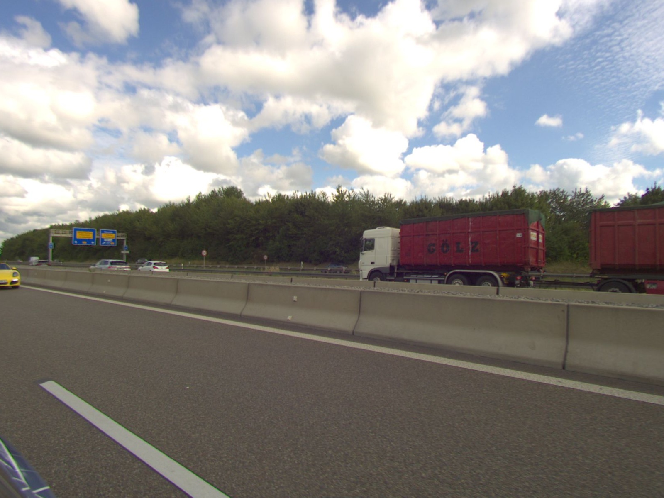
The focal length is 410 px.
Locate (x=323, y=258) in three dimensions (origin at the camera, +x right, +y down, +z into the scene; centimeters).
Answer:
(-135, 148, 6564)

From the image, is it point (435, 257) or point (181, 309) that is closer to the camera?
point (181, 309)

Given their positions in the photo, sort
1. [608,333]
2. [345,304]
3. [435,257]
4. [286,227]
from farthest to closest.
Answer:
[286,227], [435,257], [345,304], [608,333]

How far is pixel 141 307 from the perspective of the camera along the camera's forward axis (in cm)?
1254

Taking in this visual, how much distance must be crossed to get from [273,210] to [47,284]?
5654cm

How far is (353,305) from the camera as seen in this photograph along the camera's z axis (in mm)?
7811

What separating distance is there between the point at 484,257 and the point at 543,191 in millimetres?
51326

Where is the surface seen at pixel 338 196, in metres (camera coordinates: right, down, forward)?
(1.04, -8.01, 65.42)

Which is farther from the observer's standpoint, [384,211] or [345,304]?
[384,211]

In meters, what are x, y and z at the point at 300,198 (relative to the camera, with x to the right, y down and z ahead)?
(-5.77, -9.04, 75.75)

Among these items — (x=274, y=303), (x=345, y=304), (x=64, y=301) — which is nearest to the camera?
(x=345, y=304)

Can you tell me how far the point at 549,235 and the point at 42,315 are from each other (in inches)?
707

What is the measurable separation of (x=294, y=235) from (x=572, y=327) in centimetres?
6705

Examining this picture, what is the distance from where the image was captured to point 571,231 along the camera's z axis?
54.7 ft

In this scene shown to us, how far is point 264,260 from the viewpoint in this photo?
71.5m

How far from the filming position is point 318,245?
216ft

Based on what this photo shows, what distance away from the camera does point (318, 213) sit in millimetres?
68189

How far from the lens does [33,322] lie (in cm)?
978

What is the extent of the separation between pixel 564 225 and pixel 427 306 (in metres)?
12.9

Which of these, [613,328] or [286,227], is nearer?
[613,328]

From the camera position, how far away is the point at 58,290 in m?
19.5

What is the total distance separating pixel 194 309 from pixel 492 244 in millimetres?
13492

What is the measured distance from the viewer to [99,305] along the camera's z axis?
13193 millimetres
